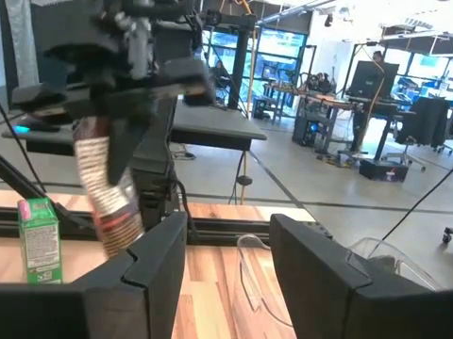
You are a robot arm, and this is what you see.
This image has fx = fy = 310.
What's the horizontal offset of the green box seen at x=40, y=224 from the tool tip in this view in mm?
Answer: left by 215
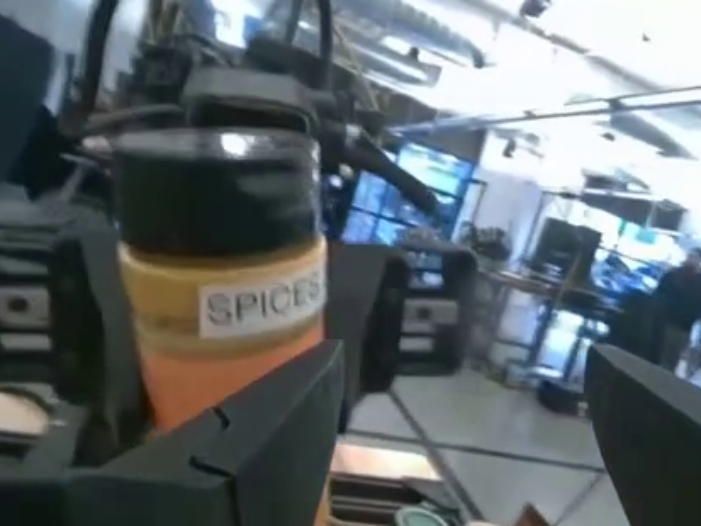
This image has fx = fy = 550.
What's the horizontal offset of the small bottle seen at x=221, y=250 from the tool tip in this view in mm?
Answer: left by 52
